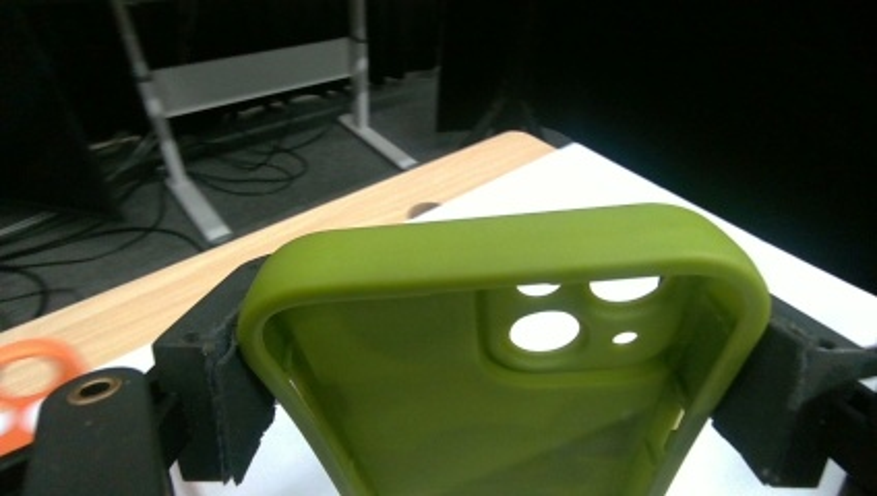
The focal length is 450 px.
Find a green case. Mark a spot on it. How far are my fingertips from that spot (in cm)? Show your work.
Where the fingertips would meet: at (479, 273), depth ≈ 11.2 cm
Green case: at (437, 410), depth ≈ 9.0 cm
Forward = object depth - fingertip depth = 9.0 - 11.2 = -2.2 cm
Right of the fingertips ≈ -1.0 cm
Down from the fingertips ≈ 2.6 cm
Total distance = √(forward² + right² + down²) = √((-2.2)² + (-1.0)² + 2.6²) = 3.5 cm
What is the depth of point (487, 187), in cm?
50.9
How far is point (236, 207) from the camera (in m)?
1.445
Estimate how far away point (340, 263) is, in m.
0.065
